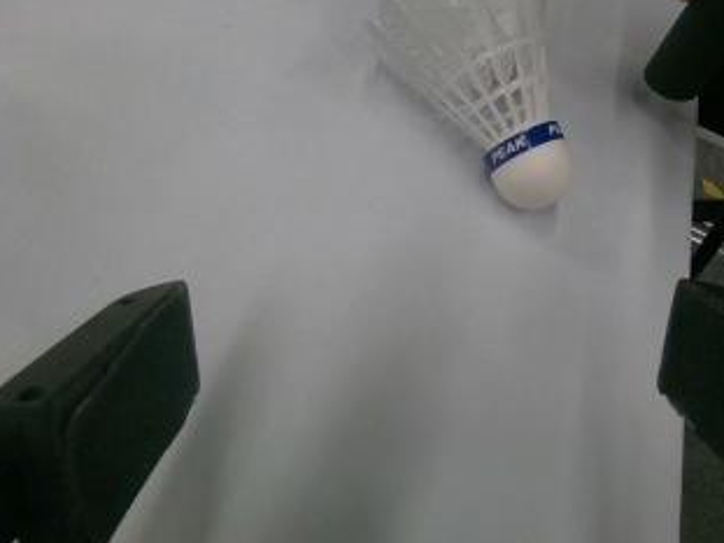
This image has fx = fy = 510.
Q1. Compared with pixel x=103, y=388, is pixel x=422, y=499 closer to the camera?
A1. Nope.

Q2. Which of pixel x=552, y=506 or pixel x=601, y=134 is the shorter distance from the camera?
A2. pixel x=552, y=506

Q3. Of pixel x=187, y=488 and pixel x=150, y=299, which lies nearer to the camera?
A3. pixel x=150, y=299

